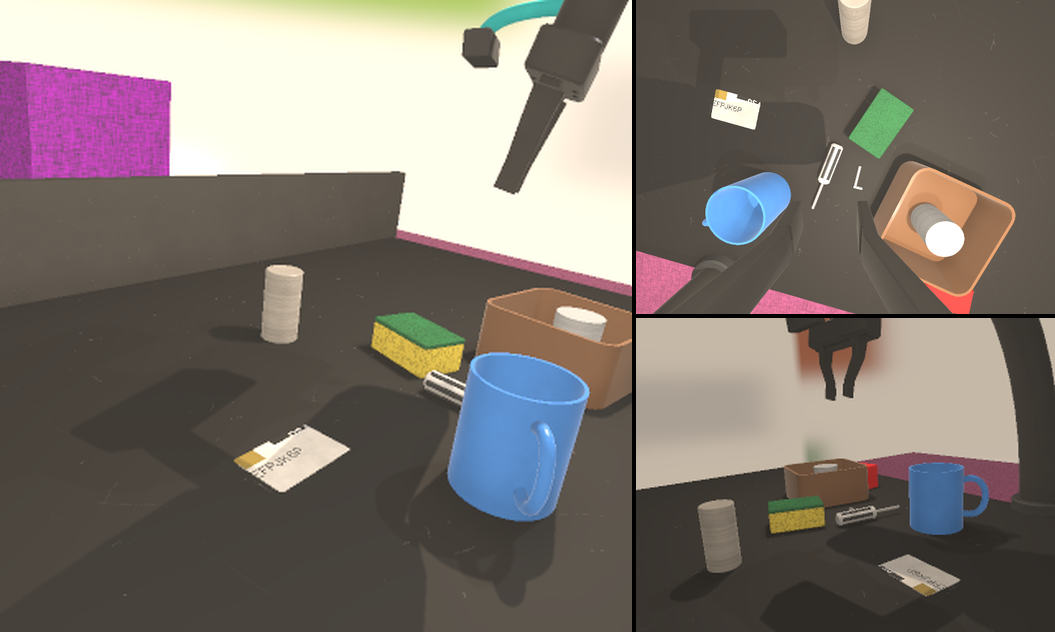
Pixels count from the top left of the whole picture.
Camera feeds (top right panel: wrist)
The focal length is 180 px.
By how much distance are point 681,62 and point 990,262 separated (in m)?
0.684

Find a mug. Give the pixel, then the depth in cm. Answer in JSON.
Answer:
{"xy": [744, 211], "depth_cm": 31.3}

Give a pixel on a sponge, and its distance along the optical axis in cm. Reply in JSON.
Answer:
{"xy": [881, 123], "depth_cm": 27.4}

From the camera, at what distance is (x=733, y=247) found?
0.354 meters

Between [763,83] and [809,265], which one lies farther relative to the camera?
[809,265]

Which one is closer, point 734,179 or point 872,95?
point 872,95

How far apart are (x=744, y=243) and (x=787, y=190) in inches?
4.05

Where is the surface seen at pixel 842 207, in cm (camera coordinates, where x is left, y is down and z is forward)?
(0.6, 9.7, 33.4)

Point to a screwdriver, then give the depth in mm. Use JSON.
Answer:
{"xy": [828, 167], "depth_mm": 304}

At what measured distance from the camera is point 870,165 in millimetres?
323

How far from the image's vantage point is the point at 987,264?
0.256 metres

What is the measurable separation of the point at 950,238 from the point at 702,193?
447 millimetres

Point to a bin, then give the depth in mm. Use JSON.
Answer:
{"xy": [961, 207], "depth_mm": 320}

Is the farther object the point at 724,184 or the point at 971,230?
the point at 724,184

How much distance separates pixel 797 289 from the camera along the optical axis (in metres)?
0.357

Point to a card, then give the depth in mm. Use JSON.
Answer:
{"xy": [736, 109], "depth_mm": 323}

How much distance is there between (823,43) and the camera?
0.999 feet

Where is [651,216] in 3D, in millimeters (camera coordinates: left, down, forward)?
(393, 120, 355)

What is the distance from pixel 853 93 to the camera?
0.311 m

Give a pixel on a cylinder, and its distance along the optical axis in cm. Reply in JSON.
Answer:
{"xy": [937, 230], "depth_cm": 25.6}

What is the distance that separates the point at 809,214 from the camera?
0.339 meters

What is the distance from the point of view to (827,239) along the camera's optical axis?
13.48 inches

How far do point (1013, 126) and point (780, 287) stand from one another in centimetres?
53.5
